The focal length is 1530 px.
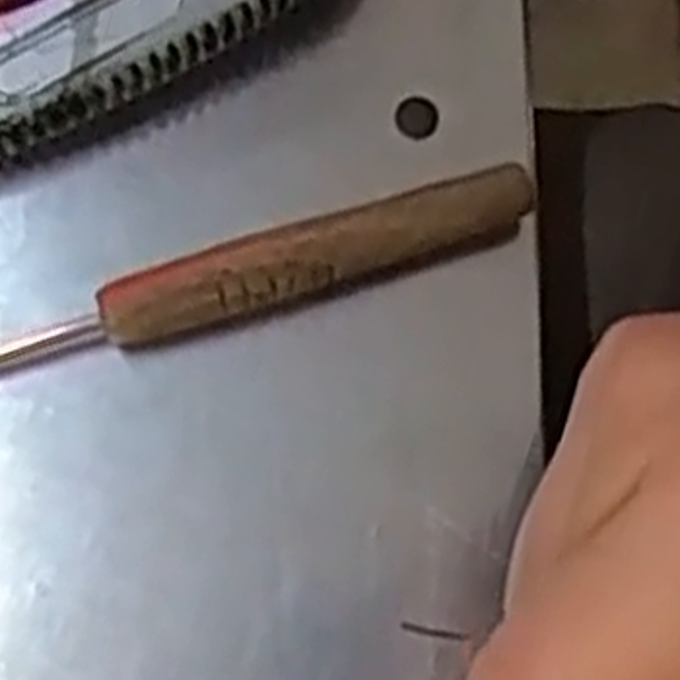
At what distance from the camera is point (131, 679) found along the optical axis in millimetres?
330

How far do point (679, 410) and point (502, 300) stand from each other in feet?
0.48

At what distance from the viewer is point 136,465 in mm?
340

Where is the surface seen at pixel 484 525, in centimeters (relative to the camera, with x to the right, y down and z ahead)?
(3.2, 4.1, 34.3)

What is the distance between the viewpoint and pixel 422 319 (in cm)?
35.1

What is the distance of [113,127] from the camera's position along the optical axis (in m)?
0.36

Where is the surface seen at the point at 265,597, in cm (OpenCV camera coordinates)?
(-1.6, 5.5, 33.5)

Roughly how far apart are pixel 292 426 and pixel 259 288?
32 millimetres

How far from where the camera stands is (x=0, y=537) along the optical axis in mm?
336

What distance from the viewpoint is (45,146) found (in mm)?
358

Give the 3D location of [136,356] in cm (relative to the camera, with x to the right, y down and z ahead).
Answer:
(-4.6, 0.4, 34.7)

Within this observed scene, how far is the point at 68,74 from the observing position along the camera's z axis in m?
0.34

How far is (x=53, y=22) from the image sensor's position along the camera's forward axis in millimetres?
345

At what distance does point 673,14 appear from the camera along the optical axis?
4.245 feet
